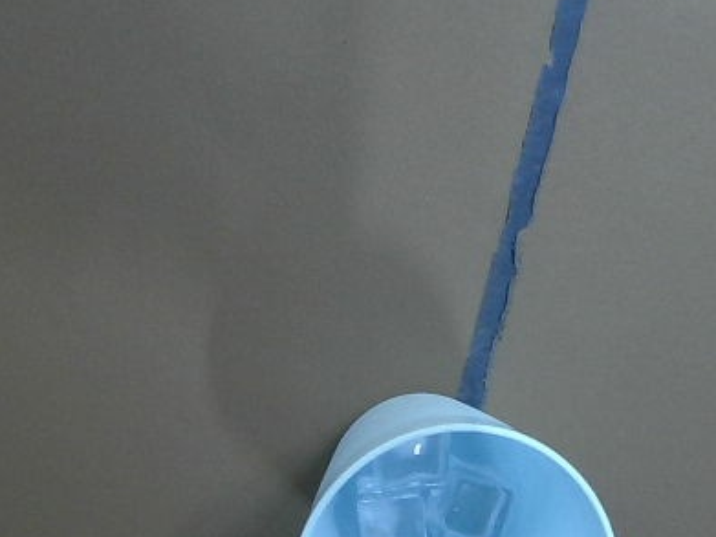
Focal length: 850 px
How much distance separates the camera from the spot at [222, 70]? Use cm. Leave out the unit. 27
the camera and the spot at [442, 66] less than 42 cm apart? Yes.
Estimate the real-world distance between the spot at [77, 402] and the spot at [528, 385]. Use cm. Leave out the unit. 14
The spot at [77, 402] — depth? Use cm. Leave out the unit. 27
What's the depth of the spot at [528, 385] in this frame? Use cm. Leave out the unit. 28
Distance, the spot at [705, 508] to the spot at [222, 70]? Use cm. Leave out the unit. 22
